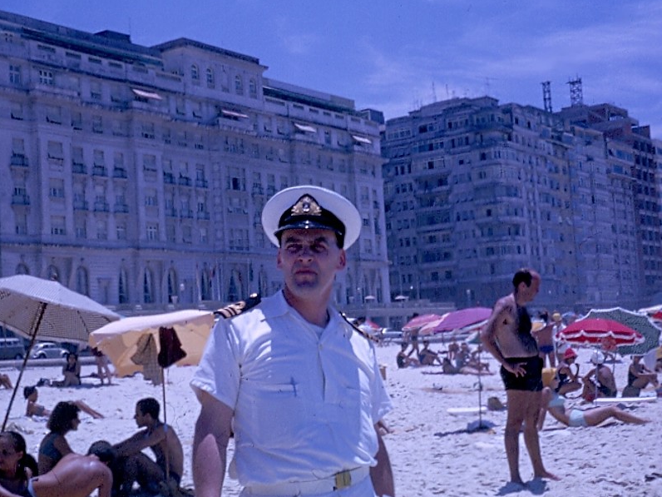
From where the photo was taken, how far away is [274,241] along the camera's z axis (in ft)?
11.2

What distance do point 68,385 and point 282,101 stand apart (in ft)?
172

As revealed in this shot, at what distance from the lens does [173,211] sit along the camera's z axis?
63.1 meters

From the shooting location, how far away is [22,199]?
176 feet

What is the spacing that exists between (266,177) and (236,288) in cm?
949

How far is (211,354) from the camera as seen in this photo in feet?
9.57

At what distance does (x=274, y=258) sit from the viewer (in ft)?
226

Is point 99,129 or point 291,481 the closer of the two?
point 291,481

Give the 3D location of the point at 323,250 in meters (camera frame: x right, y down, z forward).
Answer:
(-0.02, 0.01, 3.13)

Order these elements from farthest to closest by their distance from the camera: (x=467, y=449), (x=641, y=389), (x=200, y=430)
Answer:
(x=641, y=389) > (x=467, y=449) > (x=200, y=430)

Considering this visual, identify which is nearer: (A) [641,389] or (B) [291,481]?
(B) [291,481]

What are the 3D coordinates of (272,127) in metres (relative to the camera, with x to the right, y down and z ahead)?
(-4.56, -9.37, 72.12)

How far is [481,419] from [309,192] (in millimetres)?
10964

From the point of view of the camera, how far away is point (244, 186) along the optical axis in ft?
226

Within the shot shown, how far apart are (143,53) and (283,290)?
64868 millimetres

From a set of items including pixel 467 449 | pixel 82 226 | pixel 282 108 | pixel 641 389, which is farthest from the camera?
pixel 282 108

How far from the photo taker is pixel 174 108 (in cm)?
6369

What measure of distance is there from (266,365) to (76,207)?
56004mm

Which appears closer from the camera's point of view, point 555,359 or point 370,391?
point 370,391

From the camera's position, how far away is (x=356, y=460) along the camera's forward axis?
3001 mm

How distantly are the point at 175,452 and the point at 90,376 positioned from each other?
20.5 meters

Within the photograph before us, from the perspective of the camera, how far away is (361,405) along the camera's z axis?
3.12 m

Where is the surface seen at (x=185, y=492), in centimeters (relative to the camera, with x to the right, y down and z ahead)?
(-138, 231, 881)
